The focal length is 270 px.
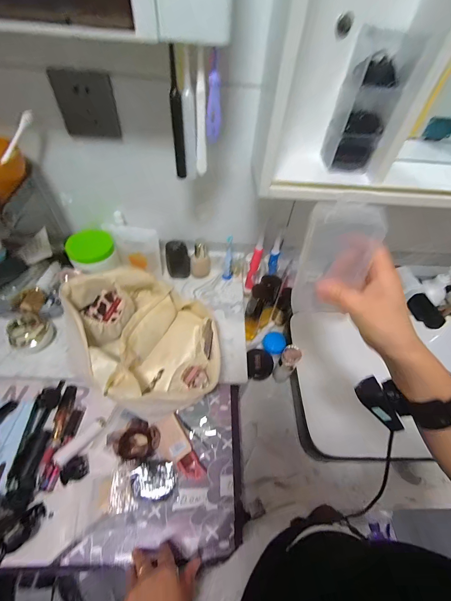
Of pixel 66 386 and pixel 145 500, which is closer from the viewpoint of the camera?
pixel 145 500

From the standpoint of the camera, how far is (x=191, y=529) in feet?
1.335

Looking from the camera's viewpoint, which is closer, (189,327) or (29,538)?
(29,538)

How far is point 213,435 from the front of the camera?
488 millimetres

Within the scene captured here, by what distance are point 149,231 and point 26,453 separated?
0.445 m

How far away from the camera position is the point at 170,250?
589 millimetres

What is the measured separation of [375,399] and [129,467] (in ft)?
1.268

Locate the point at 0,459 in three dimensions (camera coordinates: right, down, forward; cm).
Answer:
(-36.0, 25.5, 43.4)

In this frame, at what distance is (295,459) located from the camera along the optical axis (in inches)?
20.70

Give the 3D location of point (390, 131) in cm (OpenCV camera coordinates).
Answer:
(22.9, -23.4, 37.6)

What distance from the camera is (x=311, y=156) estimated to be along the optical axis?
450mm

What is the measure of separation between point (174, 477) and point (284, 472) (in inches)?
8.19

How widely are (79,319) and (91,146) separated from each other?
0.983ft

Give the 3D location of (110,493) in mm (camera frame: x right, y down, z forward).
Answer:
(-177, 297, 418)

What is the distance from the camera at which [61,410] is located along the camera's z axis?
48.0 cm

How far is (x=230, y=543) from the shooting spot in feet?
1.318

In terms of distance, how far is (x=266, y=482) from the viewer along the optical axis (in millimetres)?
494

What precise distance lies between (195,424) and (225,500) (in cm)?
12.5

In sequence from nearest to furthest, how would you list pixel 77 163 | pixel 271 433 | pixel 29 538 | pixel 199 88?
pixel 199 88
pixel 29 538
pixel 77 163
pixel 271 433

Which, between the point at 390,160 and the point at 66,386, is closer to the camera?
the point at 390,160

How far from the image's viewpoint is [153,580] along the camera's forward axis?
0.313 metres

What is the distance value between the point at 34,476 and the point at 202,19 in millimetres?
634

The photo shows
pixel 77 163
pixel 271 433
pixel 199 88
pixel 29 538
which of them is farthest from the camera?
pixel 271 433
